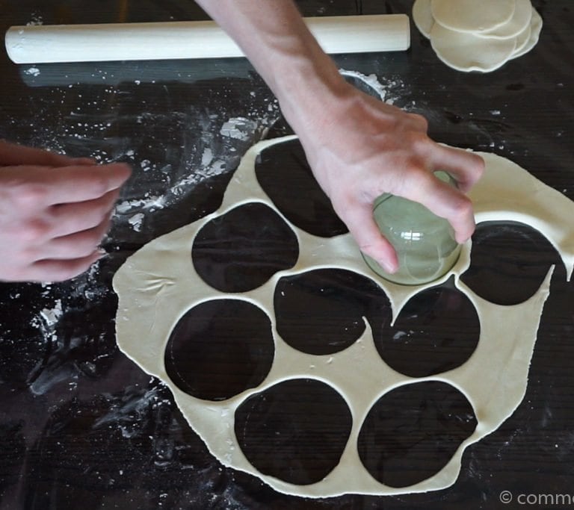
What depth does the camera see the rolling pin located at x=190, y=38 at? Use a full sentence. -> The rolling pin located at x=190, y=38 lies at roughly 95.3 centimeters from the camera.
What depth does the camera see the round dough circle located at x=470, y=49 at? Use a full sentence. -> The round dough circle located at x=470, y=49 lies at roughly 96.1 centimeters from the camera.
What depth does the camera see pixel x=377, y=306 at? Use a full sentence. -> Pixel x=377, y=306 lies at roughly 85.5 centimeters from the camera.
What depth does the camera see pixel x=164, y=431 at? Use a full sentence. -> Pixel x=164, y=431 lies at roughly 82.3 centimeters from the camera.
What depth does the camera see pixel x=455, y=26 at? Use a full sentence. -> Pixel x=455, y=26 lies at roughly 95.9 centimeters from the camera.
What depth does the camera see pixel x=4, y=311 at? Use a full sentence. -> Pixel x=4, y=311 lies at roughly 87.3 centimeters from the camera.
